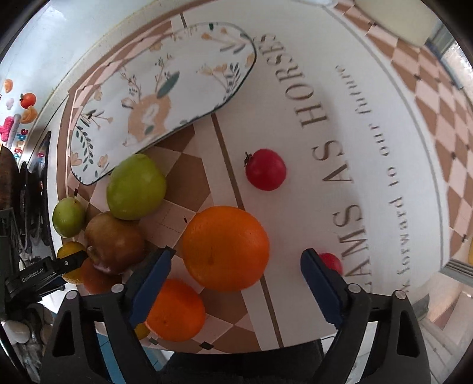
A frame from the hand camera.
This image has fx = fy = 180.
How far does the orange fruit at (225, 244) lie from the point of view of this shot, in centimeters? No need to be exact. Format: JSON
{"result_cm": 12}
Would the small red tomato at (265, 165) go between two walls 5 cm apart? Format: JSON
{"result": true}
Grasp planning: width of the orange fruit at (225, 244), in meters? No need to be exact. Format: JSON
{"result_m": 0.06}
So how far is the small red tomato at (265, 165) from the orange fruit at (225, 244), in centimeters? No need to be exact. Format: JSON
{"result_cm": 6}
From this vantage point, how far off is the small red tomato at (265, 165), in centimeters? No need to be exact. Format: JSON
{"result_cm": 13}
